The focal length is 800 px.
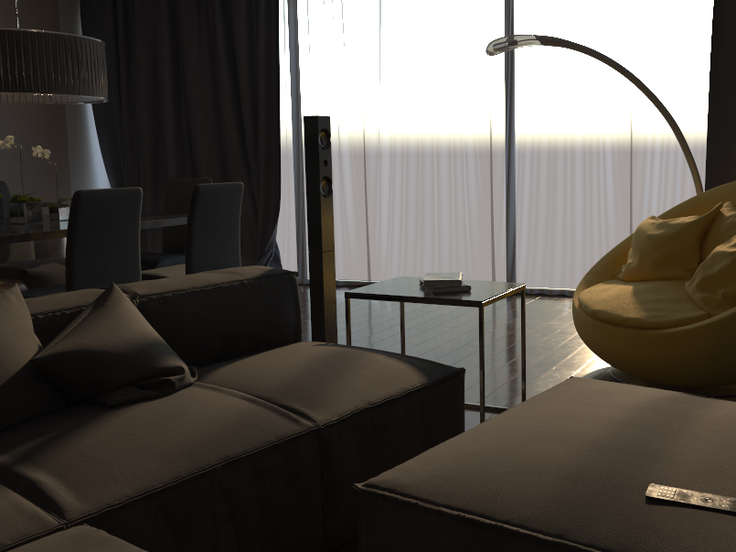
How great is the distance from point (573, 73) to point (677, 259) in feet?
7.91

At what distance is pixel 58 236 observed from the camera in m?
4.13

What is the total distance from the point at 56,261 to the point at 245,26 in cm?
296

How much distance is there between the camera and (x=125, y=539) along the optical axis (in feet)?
5.84

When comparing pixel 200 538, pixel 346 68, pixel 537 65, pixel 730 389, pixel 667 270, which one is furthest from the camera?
pixel 346 68

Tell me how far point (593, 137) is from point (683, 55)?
87 centimetres

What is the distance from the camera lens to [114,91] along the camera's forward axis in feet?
24.4

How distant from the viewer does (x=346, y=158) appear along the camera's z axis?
22.2 feet

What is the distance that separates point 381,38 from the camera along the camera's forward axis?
6.42 metres

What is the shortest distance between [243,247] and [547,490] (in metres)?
5.77

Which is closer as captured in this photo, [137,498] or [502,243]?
[137,498]

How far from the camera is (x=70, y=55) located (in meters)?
4.29

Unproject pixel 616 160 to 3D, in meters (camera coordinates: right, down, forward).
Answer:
(1.85, -0.86, 5.80)

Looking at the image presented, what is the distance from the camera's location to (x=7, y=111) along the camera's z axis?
22.7 ft

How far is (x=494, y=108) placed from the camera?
6.14 meters

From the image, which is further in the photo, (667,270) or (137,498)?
(667,270)

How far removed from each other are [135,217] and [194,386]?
1724 millimetres

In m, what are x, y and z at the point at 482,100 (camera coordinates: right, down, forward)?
(0.89, -1.37, 6.20)

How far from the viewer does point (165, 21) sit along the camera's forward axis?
23.2ft

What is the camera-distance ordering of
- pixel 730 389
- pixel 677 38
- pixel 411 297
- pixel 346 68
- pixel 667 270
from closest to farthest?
1. pixel 411 297
2. pixel 730 389
3. pixel 667 270
4. pixel 677 38
5. pixel 346 68

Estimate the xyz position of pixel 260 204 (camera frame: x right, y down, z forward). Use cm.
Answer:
(-89, -60, 699)

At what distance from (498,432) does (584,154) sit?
4.35m

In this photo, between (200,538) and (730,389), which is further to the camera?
(730,389)
